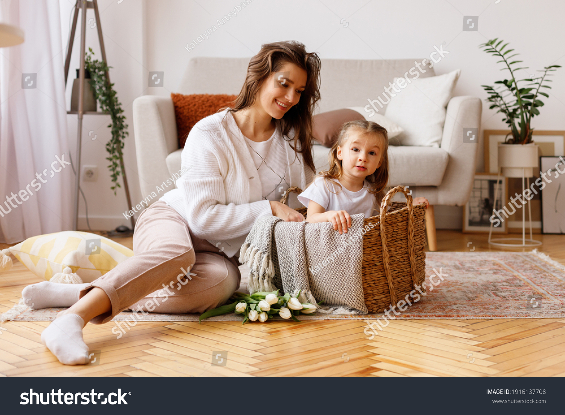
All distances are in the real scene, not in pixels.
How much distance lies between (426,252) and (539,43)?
1439 mm

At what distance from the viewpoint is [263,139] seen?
1537 millimetres

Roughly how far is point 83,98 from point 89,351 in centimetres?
174

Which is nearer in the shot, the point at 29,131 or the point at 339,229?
the point at 339,229

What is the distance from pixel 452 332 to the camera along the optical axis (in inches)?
48.7

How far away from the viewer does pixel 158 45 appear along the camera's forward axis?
9.49 ft

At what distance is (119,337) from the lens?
3.92 feet

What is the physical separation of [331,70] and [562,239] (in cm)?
146

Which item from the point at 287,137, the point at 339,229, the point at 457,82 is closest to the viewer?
the point at 339,229

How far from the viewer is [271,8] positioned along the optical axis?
285cm

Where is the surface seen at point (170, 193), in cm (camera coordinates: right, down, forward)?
(-34, -4, 157)

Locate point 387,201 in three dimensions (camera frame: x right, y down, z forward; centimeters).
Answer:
(26, -2, 129)

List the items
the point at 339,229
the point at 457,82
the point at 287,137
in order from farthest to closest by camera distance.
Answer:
the point at 457,82 → the point at 287,137 → the point at 339,229

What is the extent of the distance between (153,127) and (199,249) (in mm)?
931

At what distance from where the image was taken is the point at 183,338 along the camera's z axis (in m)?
1.19

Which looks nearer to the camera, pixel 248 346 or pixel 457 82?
pixel 248 346

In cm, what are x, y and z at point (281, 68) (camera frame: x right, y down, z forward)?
(0, -38, 142)

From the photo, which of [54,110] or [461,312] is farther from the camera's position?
[54,110]

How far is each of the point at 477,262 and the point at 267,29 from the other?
5.56 ft

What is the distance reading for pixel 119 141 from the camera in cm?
261

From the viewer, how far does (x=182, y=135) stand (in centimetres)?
239

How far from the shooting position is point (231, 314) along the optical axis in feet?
4.50

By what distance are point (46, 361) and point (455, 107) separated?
189 centimetres
